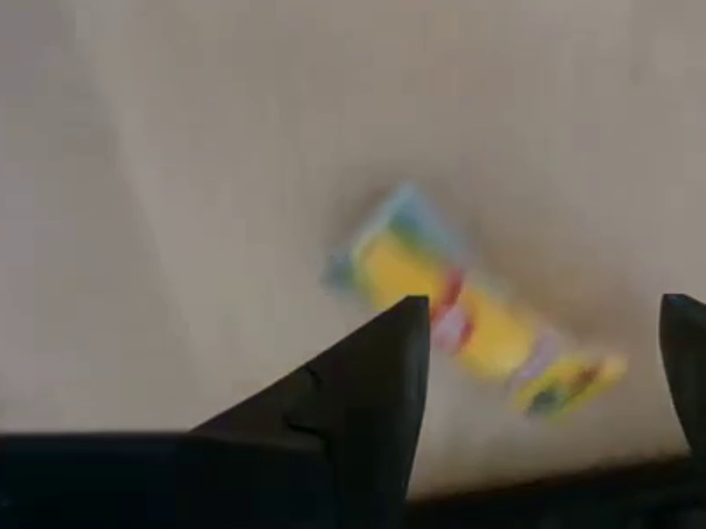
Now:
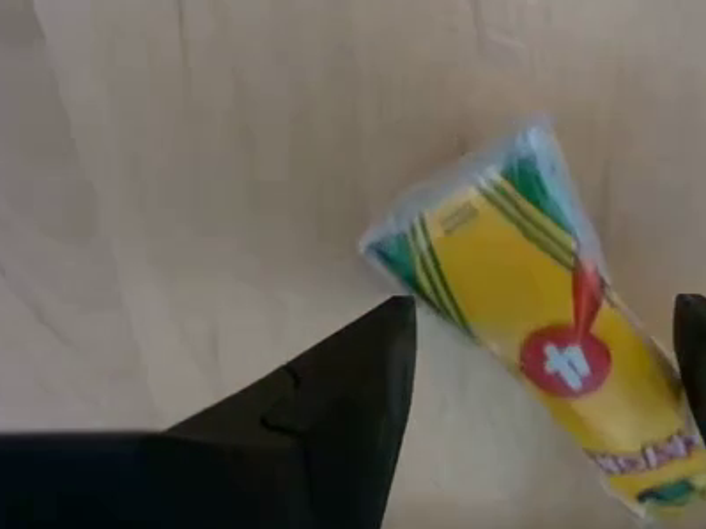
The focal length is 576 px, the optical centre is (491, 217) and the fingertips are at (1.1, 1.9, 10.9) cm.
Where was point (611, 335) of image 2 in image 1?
[475, 303]
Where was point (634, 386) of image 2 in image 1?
[497, 332]
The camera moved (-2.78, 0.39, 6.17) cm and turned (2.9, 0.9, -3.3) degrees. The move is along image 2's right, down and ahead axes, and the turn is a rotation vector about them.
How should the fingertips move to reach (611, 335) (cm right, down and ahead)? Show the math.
Match in image 1: (475, 303)
Lens distortion: small
Corrected for the turn = (475, 303) rotated by (-2.9, -0.9, 3.3) degrees = (460, 332)
Shift in x = 460 - 611 = -151 px
Pixels from centre = 460 - 491 = -31 px
Depth = (focal length * move right - pixels from centre * move ahead) / shift = (576 * (-2.78) - (-31) * 6.17) / (-151) = (-1601.28 - (-191.27)) / (-151) = -1410.01 / (-151) = 9.3 cm
Right of the camera = (x - centre x) * depth / focal length = (611 - 491) * 9.3 / 576 = 1.9 cm
Down from the camera = (y - centre y) * depth / focal length = (335 - 217) * 9.3 / 576 = 1.9 cm
From the fingertips = (right, down, depth) - fingertips = (1.9, 1.9, 9.3) - (1.1, 1.9, 10.9) = (0.8, 0.0, -1.6) cm
Between the fingers? yes
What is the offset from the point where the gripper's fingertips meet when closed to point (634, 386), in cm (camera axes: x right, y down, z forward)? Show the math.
Match in image 1: (497, 332)
Lens distortion: small
Corrected for the turn = (497, 332) rotated by (-2.9, -0.9, 3.3) degrees = (480, 363)
Shift in x = 480 - 634 = -154 px
Pixels from centre = 480 - 491 = -11 px
Depth = (focal length * move right - pixels from centre * move ahead) / shift = (576 * (-2.78) - (-11) * 6.17) / (-154) = (-1601.28 - (-67.87)) / (-154) = -1533.41 / (-154) = 10.0 cm
Right of the camera = (x - centre x) * depth / focal length = (634 - 491) * 10.0 / 576 = 2.5 cm
Down from the camera = (y - centre y) * depth / focal length = (386 - 217) * 10.0 / 576 = 2.9 cm
From the fingertips = (right, down, depth) - fingertips = (2.5, 2.9, 10.0) - (1.1, 1.9, 10.9) = (1.4, 1.0, -0.9) cm
Between the fingers? yes
